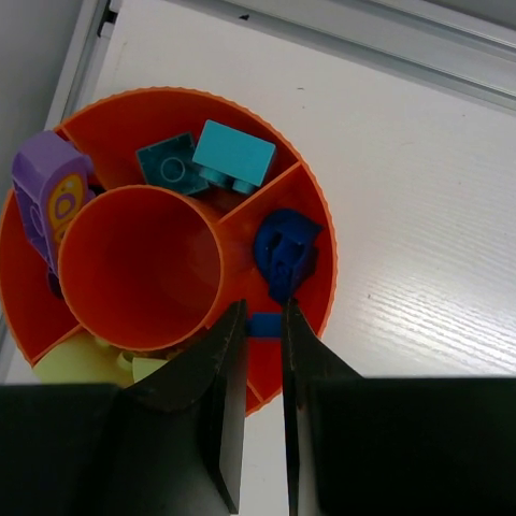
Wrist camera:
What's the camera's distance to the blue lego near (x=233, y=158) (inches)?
7.0 inches
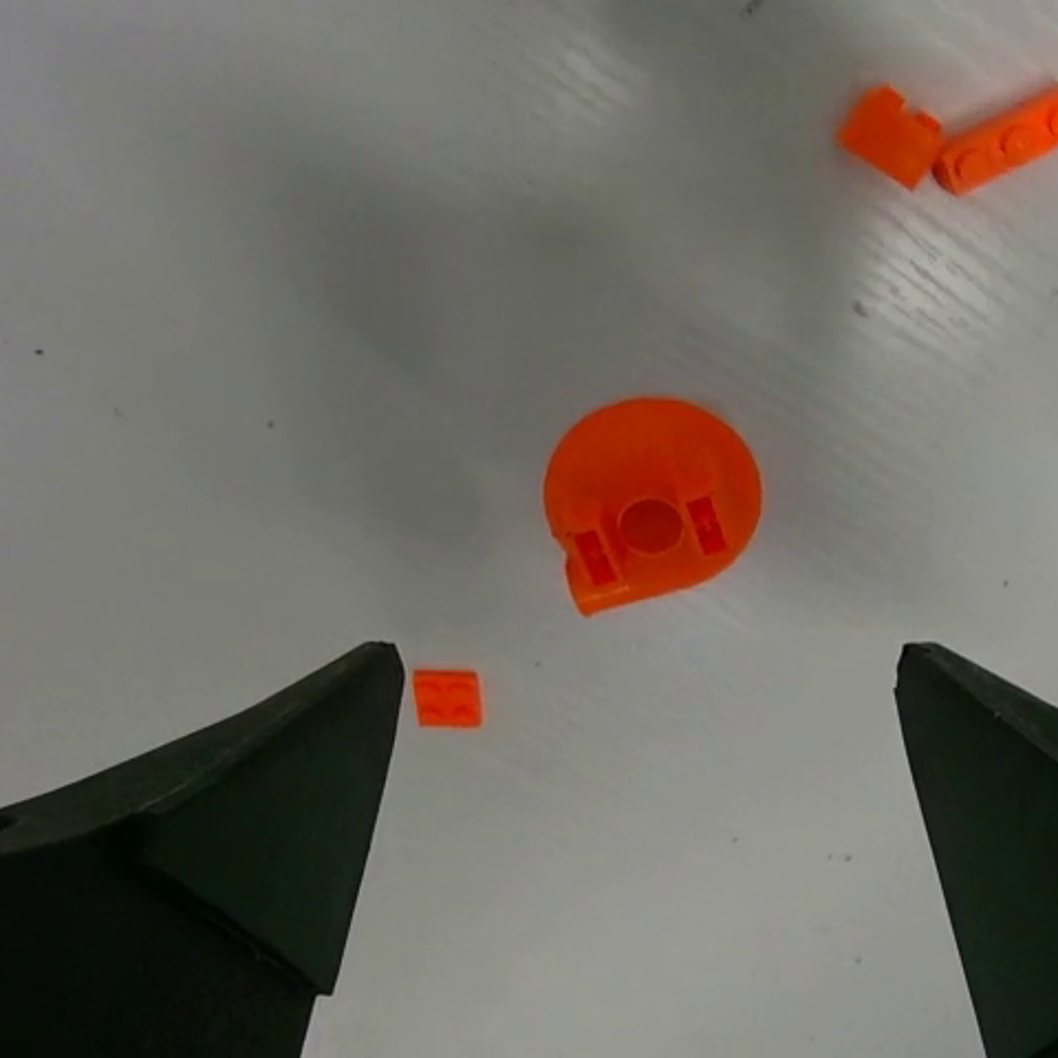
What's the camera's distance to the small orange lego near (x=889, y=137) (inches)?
5.9 inches
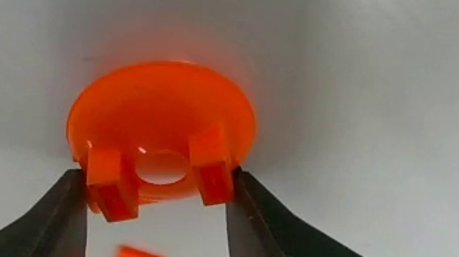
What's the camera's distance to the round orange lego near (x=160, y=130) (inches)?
4.9 inches
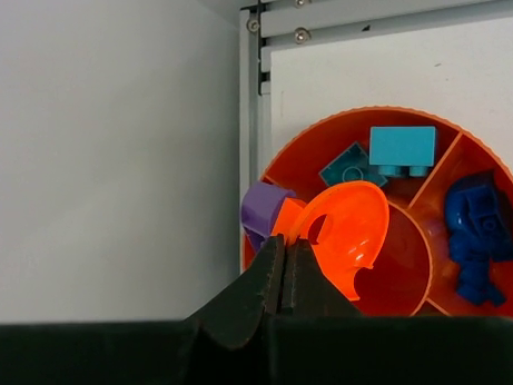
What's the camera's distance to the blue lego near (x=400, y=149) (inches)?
8.3 inches
